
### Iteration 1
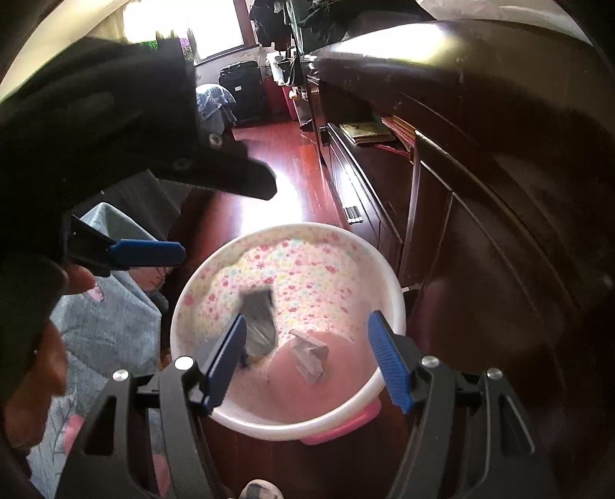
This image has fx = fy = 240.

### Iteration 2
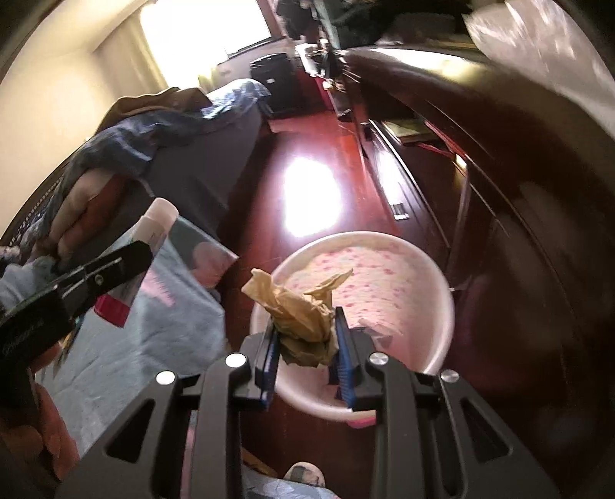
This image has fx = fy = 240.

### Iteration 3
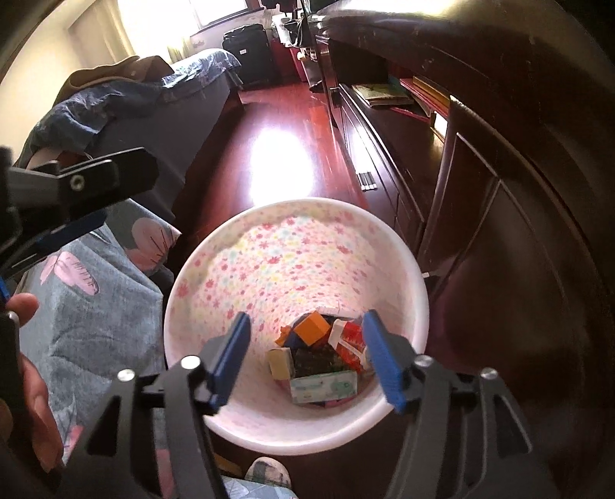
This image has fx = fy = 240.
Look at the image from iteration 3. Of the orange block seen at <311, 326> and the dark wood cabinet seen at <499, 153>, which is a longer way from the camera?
My answer is the orange block.
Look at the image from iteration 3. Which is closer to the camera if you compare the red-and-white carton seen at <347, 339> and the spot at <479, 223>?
The nearer one is the spot at <479, 223>.
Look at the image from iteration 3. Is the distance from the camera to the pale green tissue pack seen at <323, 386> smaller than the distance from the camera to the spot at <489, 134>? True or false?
false
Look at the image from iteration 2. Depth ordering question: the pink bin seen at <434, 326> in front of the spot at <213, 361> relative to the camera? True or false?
true
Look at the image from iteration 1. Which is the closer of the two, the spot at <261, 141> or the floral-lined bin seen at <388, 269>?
I'd say the floral-lined bin seen at <388, 269>.
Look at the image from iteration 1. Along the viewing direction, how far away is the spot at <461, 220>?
It's 14.8 centimetres away.
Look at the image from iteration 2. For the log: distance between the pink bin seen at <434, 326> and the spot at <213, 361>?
Around 30.5 centimetres.
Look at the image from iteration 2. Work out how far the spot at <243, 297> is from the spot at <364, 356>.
I get 82.5 centimetres.
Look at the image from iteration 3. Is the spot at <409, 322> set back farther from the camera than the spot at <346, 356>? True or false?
false
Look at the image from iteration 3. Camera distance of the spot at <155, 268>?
Its depth is about 40.5 centimetres.
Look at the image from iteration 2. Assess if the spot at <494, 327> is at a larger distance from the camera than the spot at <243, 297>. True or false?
false
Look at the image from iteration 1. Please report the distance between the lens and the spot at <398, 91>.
The camera is 17.6 centimetres from the spot at <398, 91>.
